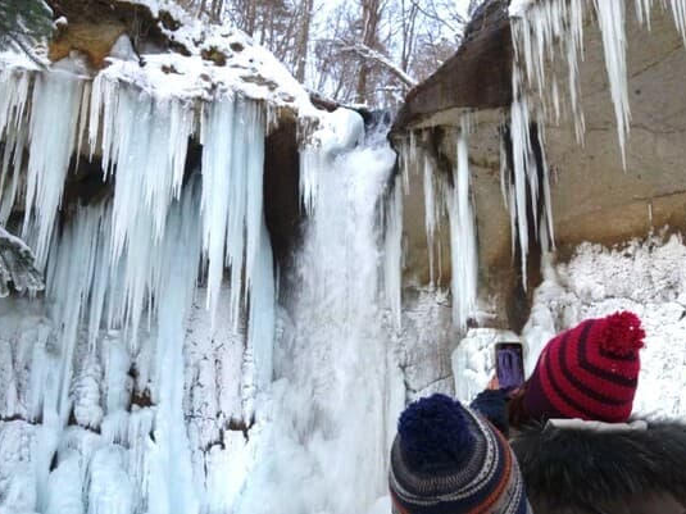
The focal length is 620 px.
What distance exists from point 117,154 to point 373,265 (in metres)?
2.31

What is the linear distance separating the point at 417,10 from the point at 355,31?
3.41 ft

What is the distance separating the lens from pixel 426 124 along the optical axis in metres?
4.65

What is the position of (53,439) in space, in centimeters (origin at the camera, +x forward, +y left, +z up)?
(526, 244, -153)

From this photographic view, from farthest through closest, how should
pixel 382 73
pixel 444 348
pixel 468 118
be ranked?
pixel 382 73 > pixel 444 348 > pixel 468 118

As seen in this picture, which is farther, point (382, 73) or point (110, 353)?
point (382, 73)

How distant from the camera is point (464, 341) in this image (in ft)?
16.7

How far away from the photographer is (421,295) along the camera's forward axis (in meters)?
5.58

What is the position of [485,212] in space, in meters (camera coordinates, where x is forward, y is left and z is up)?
(4.93, -1.13, 0.36)

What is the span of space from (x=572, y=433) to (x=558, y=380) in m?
0.10

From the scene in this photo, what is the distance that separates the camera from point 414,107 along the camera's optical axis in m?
4.56

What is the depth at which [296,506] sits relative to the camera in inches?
204

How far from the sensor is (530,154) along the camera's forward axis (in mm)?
4442

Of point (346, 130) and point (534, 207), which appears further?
point (346, 130)

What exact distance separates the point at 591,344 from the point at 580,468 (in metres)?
0.21

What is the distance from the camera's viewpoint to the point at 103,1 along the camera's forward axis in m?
5.10

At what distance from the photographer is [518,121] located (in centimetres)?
429

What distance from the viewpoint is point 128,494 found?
16.8 feet

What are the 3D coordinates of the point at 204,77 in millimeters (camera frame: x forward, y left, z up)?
(4970, 1104, 1432)

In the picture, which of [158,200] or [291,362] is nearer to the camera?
[158,200]

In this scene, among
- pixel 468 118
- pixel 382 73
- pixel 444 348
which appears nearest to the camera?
pixel 468 118

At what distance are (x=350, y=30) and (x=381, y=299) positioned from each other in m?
6.16

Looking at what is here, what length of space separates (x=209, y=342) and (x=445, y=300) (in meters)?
2.30
